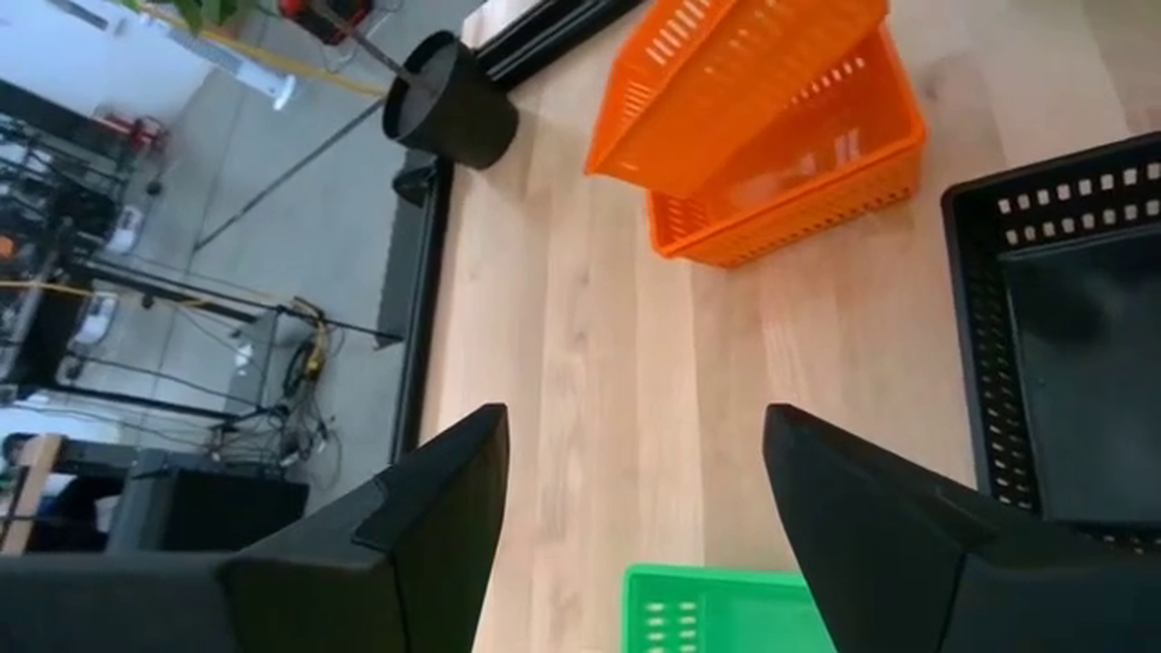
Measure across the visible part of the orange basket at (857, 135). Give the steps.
Real span ~ 14.0 cm
Edge pixels: (691, 258), (913, 98)
Span in pixels = sqrt((913 - 691)**2 + (258 - 98)**2) = 274 px
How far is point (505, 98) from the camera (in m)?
0.600
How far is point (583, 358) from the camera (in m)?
0.456
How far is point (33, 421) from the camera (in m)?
2.751
